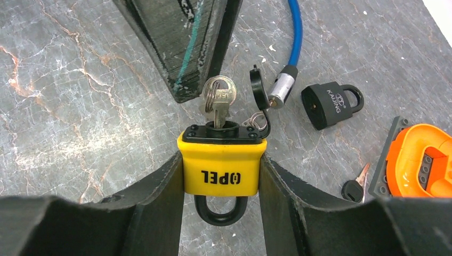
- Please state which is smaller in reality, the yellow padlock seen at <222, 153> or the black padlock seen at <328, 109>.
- The yellow padlock
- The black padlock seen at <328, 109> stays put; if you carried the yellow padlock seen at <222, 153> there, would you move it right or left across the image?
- Right
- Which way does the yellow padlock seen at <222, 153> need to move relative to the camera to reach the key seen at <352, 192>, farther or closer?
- Farther
